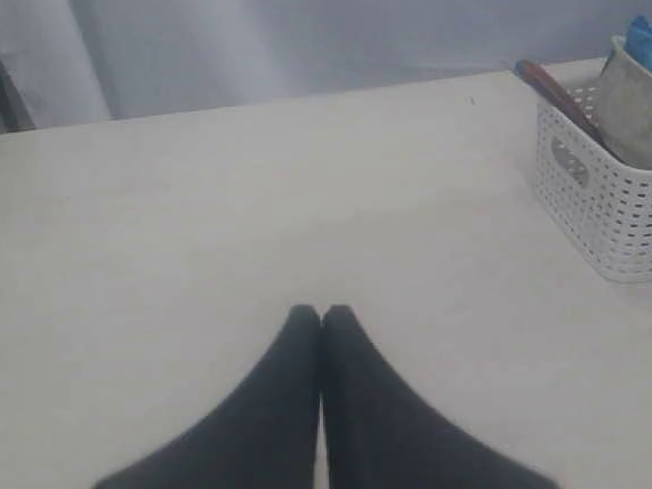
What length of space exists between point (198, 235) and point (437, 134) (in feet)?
0.848

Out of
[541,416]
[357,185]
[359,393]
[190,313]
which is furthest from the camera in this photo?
[357,185]

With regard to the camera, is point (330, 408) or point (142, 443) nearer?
point (330, 408)

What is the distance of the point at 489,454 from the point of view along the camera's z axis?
6.5 cm

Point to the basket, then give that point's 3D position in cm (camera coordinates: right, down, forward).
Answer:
[613, 206], at (17.5, -2.4, 34.5)

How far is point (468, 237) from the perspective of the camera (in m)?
0.423

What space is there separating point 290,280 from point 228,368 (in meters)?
0.082

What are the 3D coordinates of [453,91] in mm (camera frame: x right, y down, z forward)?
(146, -174, 632)

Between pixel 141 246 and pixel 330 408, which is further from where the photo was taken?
pixel 141 246

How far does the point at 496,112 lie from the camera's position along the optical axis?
58.2cm

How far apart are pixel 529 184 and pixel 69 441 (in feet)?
1.246

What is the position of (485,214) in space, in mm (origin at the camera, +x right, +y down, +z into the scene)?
(126, -24, 444)

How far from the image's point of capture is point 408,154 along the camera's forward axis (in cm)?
52.6

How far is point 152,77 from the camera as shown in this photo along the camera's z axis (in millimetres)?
685

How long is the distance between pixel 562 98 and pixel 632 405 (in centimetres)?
20.5

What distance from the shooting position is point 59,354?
0.362 metres

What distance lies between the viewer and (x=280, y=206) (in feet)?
1.560

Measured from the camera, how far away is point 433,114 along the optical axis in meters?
0.589
